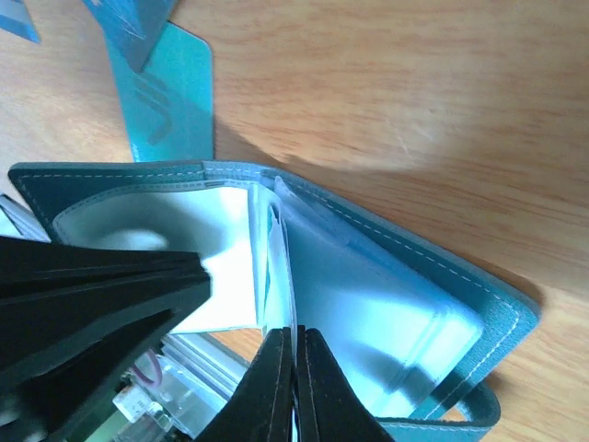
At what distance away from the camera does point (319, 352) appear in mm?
76

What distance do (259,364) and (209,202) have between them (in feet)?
0.216

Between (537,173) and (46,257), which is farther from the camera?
(46,257)

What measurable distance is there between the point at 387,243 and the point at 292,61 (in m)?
0.052

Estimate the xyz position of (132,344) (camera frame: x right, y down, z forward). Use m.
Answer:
(-0.051, 0.040, 0.115)

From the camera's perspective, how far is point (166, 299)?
109 mm

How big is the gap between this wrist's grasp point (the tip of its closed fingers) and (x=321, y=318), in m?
0.022

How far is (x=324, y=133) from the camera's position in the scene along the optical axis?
0.092 meters

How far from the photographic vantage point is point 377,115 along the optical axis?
0.263 ft

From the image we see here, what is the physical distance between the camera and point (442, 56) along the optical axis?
6.5 cm

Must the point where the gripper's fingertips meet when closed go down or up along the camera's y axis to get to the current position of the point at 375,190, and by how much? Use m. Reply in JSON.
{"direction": "up", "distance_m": 0.041}

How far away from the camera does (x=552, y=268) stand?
7.5cm

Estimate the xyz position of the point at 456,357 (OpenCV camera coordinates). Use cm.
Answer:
(4.2, 3.6, 9.2)

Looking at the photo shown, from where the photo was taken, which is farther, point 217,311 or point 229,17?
point 217,311

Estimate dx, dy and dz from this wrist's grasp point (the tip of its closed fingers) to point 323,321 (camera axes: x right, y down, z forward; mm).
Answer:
(9, -1, 20)

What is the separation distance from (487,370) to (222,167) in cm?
9.5

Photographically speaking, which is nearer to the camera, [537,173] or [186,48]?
[537,173]

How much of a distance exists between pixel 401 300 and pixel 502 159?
0.138ft

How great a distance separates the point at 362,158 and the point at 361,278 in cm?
3.2

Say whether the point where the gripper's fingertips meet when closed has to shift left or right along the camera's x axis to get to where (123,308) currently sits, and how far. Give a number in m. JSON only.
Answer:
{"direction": "left", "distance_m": 0.046}

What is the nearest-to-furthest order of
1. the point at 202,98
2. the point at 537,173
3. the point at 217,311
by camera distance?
the point at 537,173 < the point at 202,98 < the point at 217,311

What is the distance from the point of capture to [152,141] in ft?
0.492

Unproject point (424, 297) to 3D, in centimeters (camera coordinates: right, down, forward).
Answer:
(3.3, 2.0, 8.9)

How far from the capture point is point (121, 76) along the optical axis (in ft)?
0.448

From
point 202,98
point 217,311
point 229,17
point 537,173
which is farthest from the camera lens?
point 217,311

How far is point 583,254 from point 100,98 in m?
0.176

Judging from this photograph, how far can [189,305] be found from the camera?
12.1 centimetres
